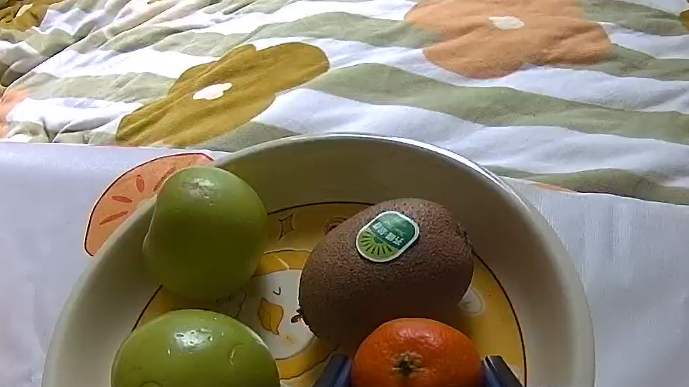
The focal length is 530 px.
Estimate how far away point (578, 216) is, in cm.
23.3
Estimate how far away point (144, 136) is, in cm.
62.6
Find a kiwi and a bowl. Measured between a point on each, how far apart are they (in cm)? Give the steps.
Kiwi: at (386, 271), depth ≈ 17.4 cm
Bowl: at (556, 260), depth ≈ 17.7 cm
Difference across the image ≈ 5.7 cm
Depth difference = 17.7 - 17.4 = 0.3 cm
Distance = √(difference across the image² + depth difference²) = √(5.7² + 0.3²) = 5.7 cm
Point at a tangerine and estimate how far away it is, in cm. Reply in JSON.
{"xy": [417, 380], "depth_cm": 12.3}
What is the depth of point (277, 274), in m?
0.22
